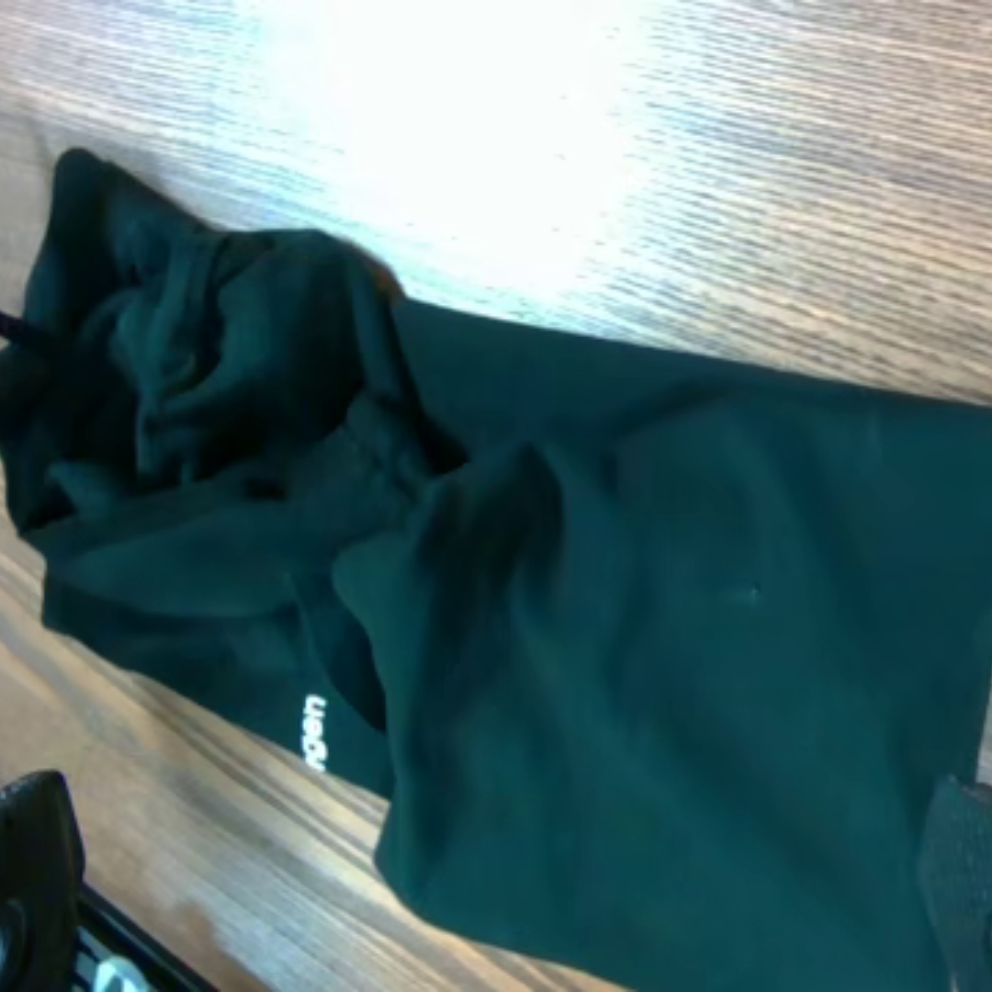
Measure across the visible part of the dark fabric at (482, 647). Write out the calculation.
True size ≈ 19.1 cm
Edges: (414, 909), (565, 336)
Apparent size = √((565 - 414)² + (909 - 336)²) = 593 px
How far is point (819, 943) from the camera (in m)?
0.239
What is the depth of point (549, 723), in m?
0.250
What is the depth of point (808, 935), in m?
0.240
